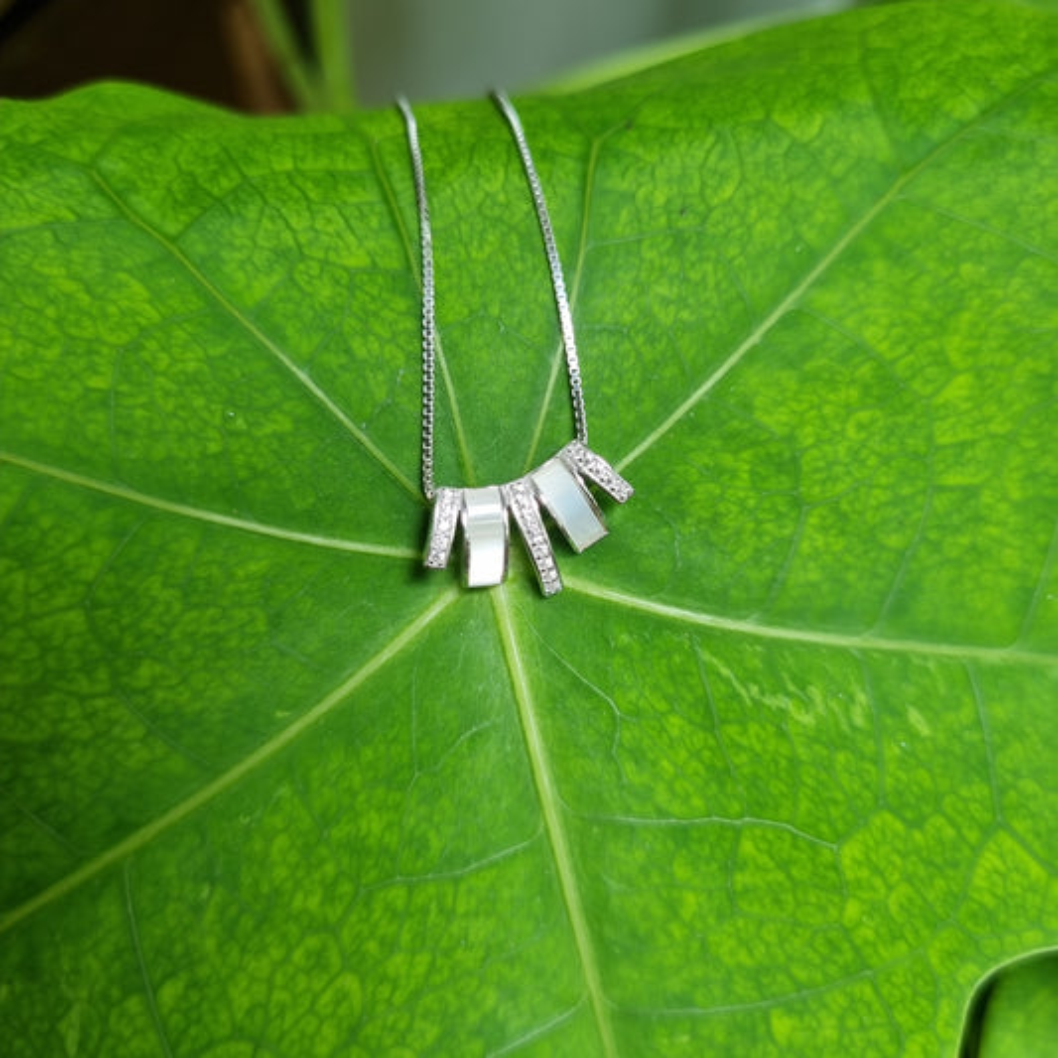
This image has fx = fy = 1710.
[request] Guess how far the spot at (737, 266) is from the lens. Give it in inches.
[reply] 7.1
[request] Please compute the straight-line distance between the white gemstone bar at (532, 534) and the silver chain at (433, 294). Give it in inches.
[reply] 1.1
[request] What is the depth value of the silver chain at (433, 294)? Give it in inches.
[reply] 7.0
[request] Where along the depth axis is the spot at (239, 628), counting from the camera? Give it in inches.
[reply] 6.8
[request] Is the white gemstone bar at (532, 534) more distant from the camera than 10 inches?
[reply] no
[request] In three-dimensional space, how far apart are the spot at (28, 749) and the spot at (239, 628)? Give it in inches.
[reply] 0.9
